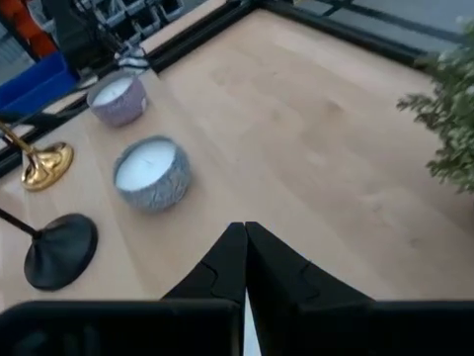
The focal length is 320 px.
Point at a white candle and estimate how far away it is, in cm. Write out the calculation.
Pixel: (145, 164)
Edges: (122, 188), (168, 142)
Size in pixels = √((168 − 122)² + (188 − 142)²) = 65 px
Actual size ≈ 5.2 cm
Distance = focal length × actual size / size in pixels = 320 × 5.2 / 65 = 25.6 cm
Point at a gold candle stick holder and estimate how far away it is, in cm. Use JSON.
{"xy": [48, 159], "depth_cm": 34.7}
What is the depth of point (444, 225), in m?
0.32
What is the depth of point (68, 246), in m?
0.26
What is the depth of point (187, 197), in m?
0.26
